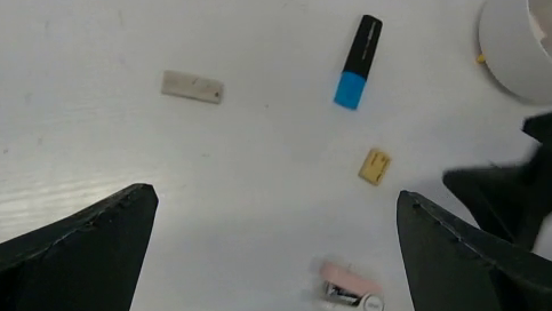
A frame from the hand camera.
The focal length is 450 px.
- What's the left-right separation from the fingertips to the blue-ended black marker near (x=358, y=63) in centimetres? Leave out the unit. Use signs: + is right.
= 7.2
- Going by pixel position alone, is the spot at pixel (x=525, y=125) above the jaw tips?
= yes
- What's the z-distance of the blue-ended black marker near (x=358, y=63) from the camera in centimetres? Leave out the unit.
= 46.3
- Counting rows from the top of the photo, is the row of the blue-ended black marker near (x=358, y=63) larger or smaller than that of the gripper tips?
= smaller
